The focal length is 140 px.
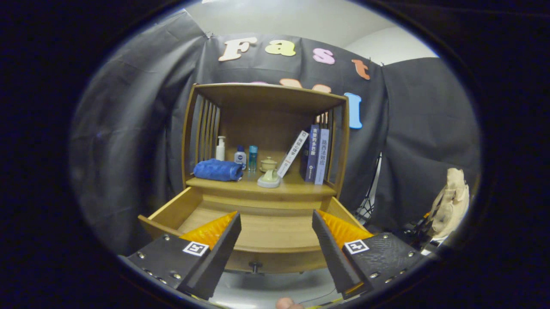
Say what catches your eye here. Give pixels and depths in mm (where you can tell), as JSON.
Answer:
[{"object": "wooden cabinet", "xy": [266, 103], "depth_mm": 579}, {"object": "white pump bottle", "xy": [220, 148], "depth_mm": 636}, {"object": "folded blue towel", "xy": [218, 170], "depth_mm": 461}, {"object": "beige bag", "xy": [451, 201]}, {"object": "countertop", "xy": [296, 188], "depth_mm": 484}, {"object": "small dark knob", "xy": [255, 267]}]

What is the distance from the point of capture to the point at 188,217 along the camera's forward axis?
0.363 meters

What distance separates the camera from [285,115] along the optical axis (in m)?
0.744

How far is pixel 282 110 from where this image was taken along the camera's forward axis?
27.10 inches

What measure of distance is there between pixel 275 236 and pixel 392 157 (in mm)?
1099

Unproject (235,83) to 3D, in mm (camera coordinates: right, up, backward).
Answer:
(-139, 287, -381)

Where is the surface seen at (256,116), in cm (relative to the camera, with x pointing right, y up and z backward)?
(-11.7, 27.1, -72.9)

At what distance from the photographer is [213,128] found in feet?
2.046

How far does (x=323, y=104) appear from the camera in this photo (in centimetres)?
52.5

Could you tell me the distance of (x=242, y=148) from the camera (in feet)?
2.236

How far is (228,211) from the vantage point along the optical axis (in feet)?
1.497

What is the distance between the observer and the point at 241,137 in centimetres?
73.4

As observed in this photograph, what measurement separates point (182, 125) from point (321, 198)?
877mm

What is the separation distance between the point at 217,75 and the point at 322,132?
0.843 m

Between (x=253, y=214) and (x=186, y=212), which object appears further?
(x=253, y=214)

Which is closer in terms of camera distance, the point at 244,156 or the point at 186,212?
the point at 186,212

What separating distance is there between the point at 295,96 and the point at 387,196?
45.23 inches

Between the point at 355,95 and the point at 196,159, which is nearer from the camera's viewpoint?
the point at 196,159
